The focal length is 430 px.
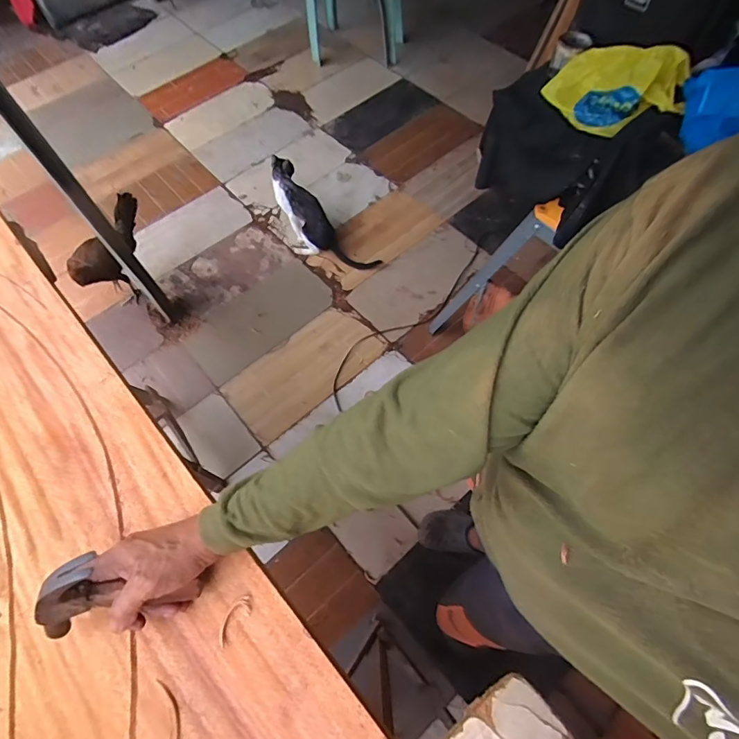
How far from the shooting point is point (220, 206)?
2.026 m

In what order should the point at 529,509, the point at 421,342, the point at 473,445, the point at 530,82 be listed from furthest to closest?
the point at 421,342, the point at 530,82, the point at 529,509, the point at 473,445

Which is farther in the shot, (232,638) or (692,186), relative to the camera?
(232,638)

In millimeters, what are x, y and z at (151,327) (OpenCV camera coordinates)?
(-877, -169, 1743)

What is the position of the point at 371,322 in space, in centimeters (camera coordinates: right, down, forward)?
(1.0, -18.6, 172.4)

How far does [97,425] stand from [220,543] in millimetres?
263

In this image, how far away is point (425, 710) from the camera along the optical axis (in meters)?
1.043

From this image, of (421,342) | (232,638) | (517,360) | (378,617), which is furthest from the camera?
(421,342)

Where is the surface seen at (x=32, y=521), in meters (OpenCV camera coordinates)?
(-0.407, 0.184, 0.524)

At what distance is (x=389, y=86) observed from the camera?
7.823 feet

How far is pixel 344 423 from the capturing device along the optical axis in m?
0.395

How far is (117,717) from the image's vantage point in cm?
43.7

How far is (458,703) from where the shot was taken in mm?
1141

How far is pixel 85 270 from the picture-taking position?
59.99 inches

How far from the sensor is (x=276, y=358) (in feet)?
5.380

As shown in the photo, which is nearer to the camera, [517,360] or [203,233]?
[517,360]

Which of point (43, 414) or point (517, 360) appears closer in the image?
point (517, 360)

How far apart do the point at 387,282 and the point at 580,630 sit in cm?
155.4

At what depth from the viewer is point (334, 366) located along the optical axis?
5.405ft

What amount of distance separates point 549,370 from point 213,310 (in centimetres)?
167.8

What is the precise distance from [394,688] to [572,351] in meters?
1.101

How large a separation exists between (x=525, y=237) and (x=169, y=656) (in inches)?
46.02

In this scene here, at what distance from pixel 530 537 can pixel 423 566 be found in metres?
1.055
